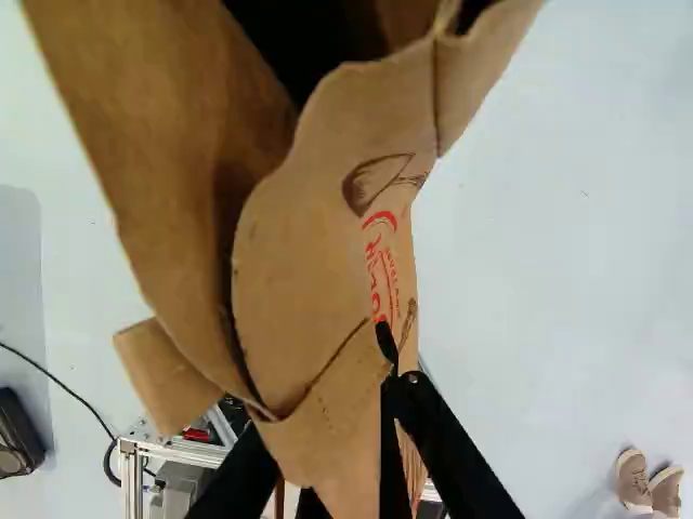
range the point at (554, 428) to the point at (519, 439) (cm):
15
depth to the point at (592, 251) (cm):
88
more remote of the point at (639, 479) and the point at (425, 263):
point at (639, 479)
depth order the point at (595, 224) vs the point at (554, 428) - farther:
point at (554, 428)
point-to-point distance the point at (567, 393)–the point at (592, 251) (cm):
57
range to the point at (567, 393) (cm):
101
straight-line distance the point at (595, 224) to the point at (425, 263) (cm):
59
